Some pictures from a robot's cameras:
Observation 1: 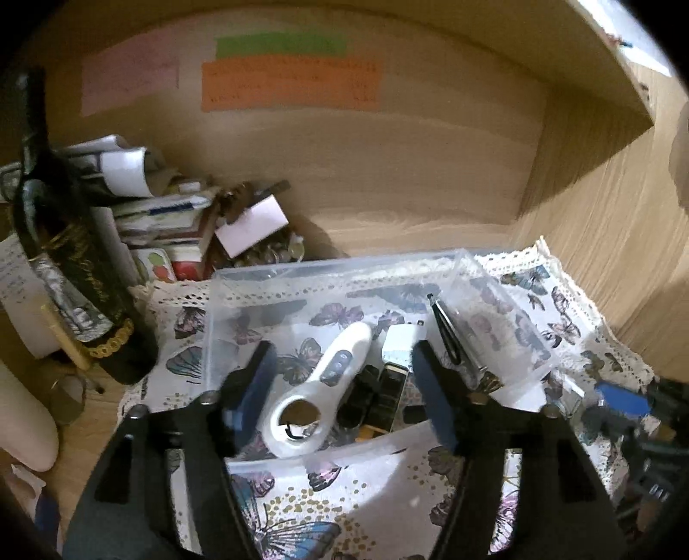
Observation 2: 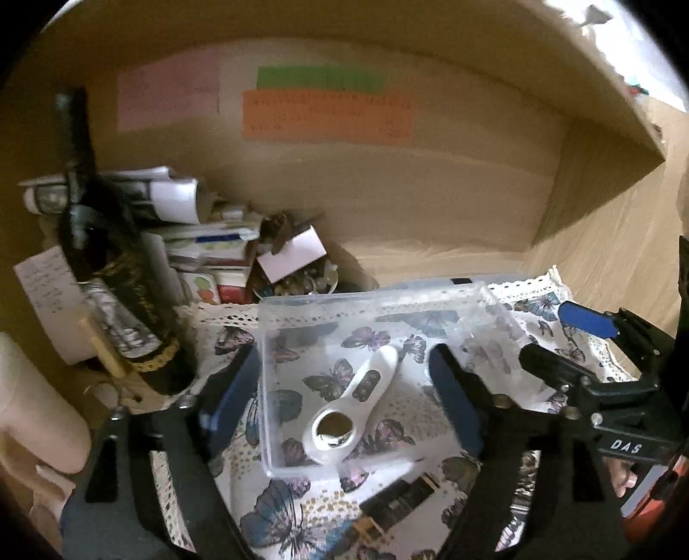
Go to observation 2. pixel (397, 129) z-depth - 28.8 centimeters
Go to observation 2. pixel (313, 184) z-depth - 31.4 centimeters
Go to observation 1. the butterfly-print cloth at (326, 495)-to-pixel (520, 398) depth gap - 6.6 centimeters
